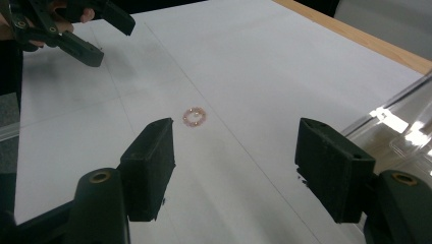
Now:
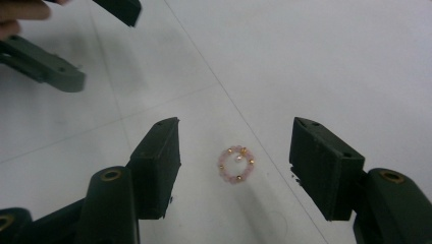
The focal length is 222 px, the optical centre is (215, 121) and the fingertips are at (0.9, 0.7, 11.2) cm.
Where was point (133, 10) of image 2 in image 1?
[130, 24]
